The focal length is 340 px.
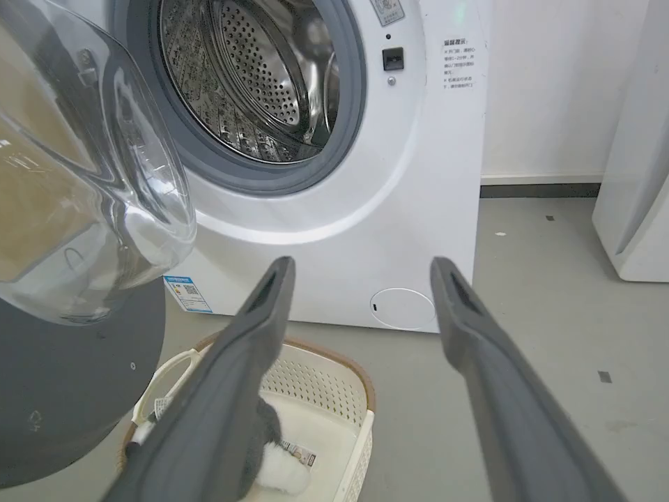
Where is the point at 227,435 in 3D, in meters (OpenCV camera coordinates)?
(-0.020, 0.035, 0.065)

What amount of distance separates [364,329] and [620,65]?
79.1 centimetres

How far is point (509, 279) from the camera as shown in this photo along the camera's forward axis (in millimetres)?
718

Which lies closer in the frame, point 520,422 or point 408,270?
point 520,422

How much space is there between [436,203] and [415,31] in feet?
0.653

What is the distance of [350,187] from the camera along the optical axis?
483mm

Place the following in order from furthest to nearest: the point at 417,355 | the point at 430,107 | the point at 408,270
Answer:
the point at 417,355
the point at 408,270
the point at 430,107

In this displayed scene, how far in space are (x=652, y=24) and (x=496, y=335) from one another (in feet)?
2.375

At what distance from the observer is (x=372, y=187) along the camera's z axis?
0.472m

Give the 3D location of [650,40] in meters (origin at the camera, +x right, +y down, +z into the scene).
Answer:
(0.511, -0.341, 0.493)

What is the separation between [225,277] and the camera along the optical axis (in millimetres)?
671

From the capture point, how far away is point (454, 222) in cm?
45.3

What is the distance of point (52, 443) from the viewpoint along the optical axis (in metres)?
0.194

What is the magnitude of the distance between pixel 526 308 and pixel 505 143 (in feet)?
1.462

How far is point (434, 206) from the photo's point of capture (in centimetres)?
44.5

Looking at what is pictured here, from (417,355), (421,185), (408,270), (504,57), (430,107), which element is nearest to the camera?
(430,107)

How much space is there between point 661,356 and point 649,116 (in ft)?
1.311

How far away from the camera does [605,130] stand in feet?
2.495

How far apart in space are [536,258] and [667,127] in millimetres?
348

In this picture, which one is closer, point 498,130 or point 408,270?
point 408,270

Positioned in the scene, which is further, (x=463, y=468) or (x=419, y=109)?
(x=463, y=468)

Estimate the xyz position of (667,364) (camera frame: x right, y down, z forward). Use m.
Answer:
(0.543, 0.187, 0.504)

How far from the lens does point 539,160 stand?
85.1 centimetres
